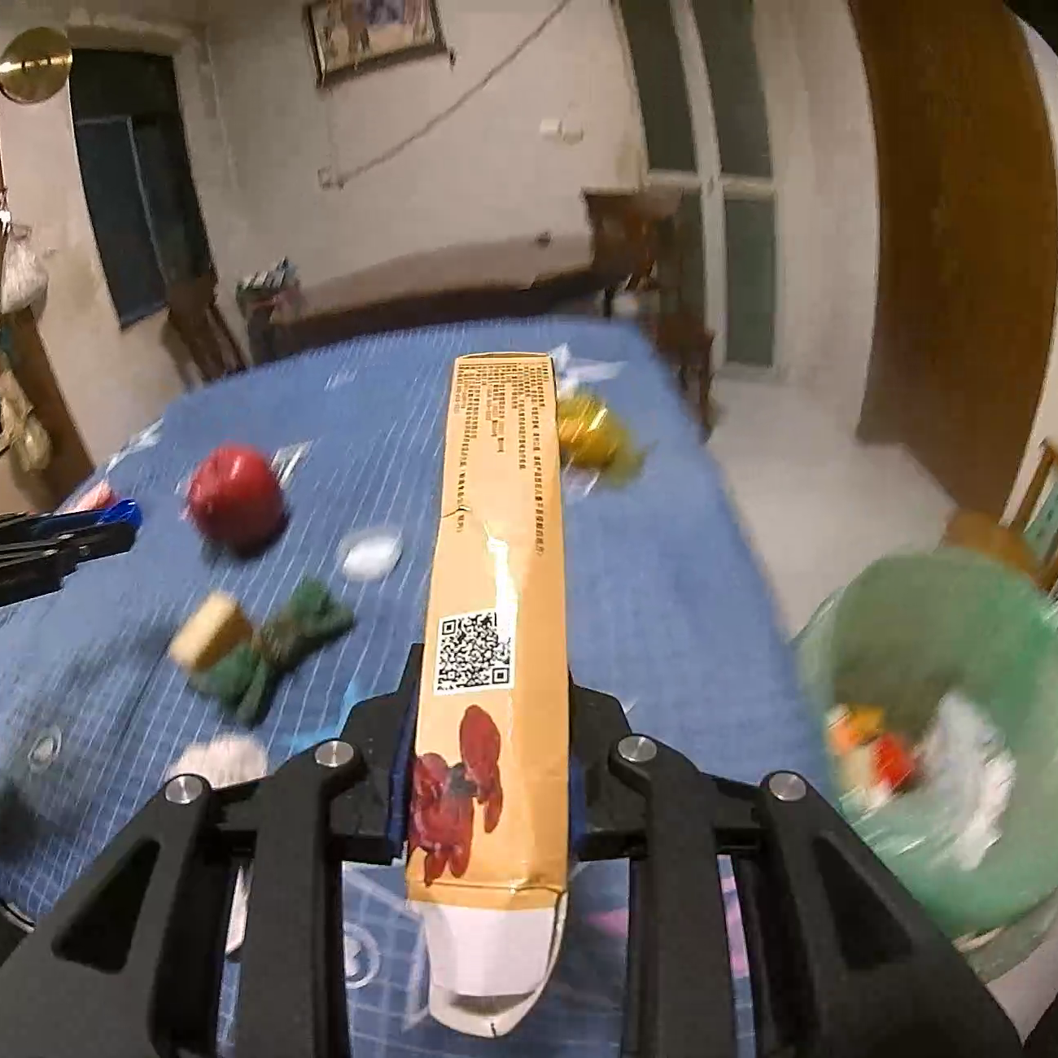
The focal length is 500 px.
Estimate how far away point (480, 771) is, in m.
0.08
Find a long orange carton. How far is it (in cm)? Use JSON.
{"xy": [495, 602], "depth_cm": 9.7}
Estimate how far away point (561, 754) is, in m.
0.08
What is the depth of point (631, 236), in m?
1.72
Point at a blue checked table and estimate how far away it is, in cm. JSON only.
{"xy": [653, 570], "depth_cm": 28.1}
